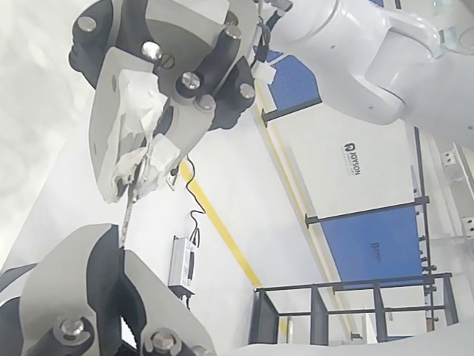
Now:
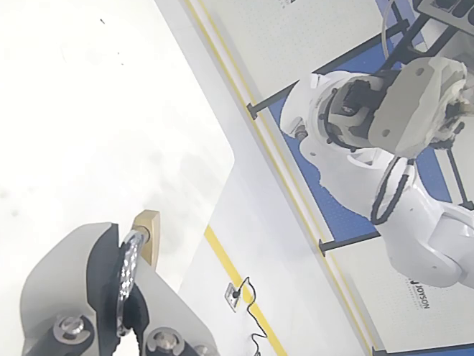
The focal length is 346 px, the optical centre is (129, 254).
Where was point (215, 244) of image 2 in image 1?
hidden
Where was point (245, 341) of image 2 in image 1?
[184, 219]
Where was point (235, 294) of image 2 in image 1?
[174, 171]
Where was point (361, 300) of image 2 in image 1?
[298, 170]
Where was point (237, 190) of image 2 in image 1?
hidden
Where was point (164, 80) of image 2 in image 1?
out of view
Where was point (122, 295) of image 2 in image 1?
moved
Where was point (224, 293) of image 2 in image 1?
[161, 171]
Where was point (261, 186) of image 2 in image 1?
hidden
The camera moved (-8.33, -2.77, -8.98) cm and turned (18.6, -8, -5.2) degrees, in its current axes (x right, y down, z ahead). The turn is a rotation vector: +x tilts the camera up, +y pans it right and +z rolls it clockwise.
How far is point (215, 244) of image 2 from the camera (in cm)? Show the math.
Same point in image 1: hidden, so can't triangulate
Depth ~ 185.7 cm
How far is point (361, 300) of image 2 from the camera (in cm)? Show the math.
Same point in image 1: (298, 170)
Lens distortion: too large to triangulate
Depth ~ 334.7 cm
